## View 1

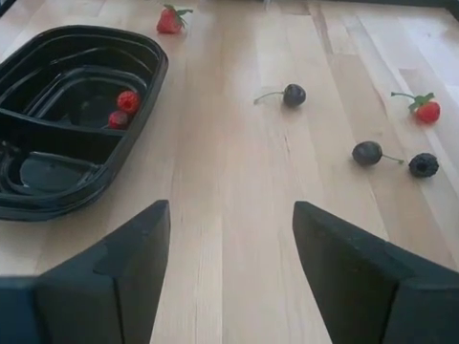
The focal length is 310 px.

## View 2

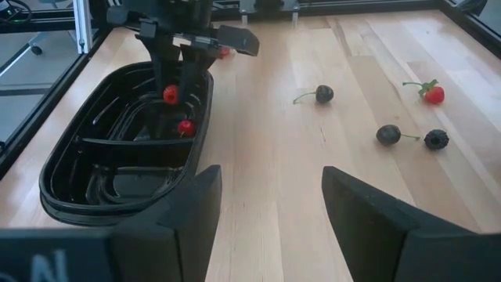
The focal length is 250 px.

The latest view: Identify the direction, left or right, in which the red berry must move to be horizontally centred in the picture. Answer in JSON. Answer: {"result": "right"}
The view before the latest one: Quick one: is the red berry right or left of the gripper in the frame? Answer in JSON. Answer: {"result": "left"}
